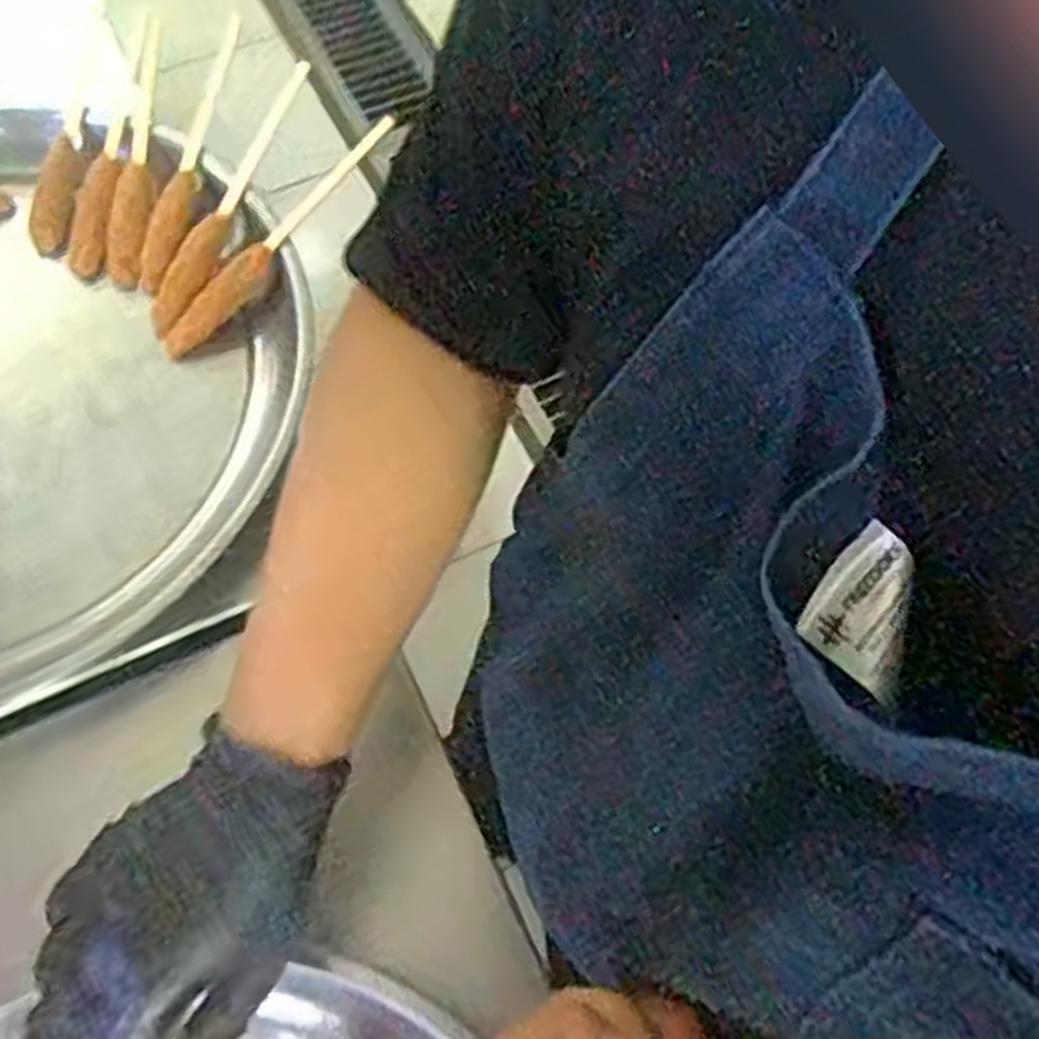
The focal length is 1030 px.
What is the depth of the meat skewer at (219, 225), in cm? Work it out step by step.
Endpoints: (301, 62), (166, 351)
Actual size ≈ 21.4 cm
Apparent size = sqrt((301 - 166)^2 + (351 - 62)^2) = 319 px
Depth = focal length * actual size / apparent size = 1030 * 21.4 / 319 = 69.1 cm
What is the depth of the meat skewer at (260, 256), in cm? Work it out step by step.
Endpoints: (162, 344), (394, 130)
Actual size ≈ 20.4 cm
Apparent size = sqrt((394 - 162)^2 + (344 - 130)^2) = 316 px
Depth = focal length * actual size / apparent size = 1030 * 20.4 / 316 = 66.5 cm
